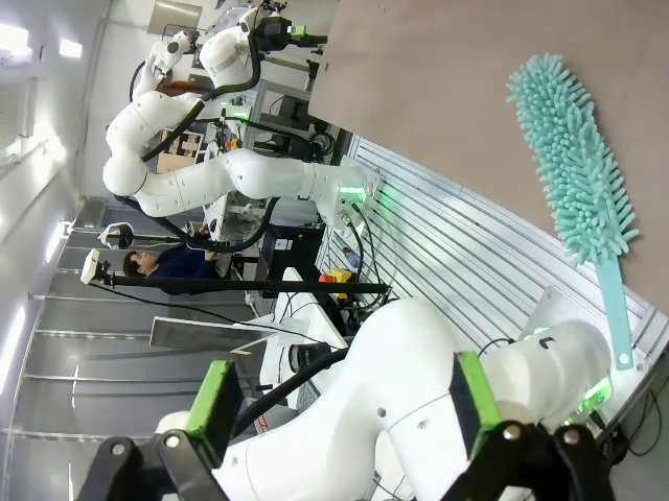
**Question:** How far does point (55, 401) lie from the point of view of this shot? Tell me briefly.
**Answer:** About 9.4 feet from the camera.

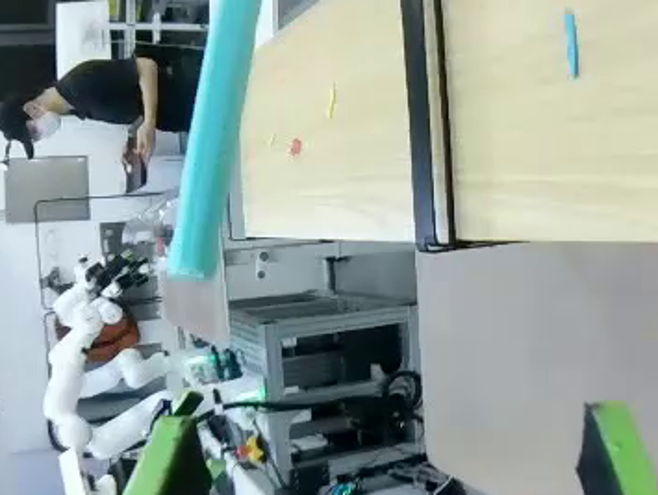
**Question:** How far does point (280, 406) lie from the point of view of this shot? Tell me briefly.
**Answer:** About 7.7 feet from the camera.

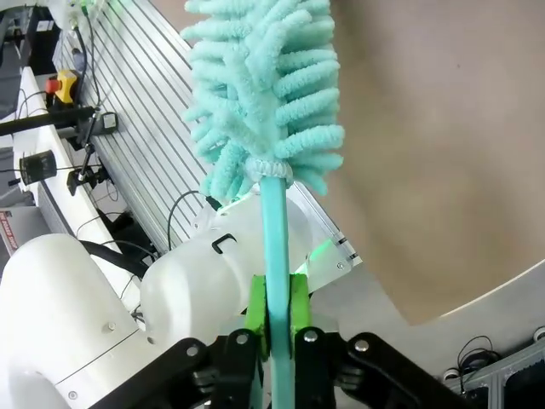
**Question:** How far does the fluffy teal duster near (264, 94) lie from the point of view of this shot? Tell me briefly.
**Answer:** About 0.4 feet from the camera.

